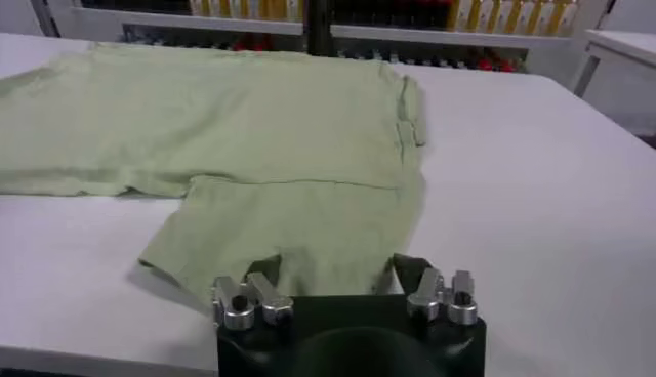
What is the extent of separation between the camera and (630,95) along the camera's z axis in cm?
204.1

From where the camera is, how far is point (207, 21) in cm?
128.6

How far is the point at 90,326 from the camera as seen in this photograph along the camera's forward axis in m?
0.228

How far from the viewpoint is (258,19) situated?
50.89 inches

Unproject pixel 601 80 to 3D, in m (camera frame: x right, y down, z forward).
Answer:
(1.627, -0.676, 2.034)

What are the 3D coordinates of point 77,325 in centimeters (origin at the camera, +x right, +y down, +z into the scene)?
(-17.2, 9.0, 22.8)

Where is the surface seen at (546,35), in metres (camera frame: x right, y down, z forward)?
(0.822, -0.600, 1.288)

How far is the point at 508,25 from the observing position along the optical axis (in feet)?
4.199

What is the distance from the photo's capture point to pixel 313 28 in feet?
4.065

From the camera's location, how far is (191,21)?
1.299m

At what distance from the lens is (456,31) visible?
1294mm

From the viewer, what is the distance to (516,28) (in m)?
1.271
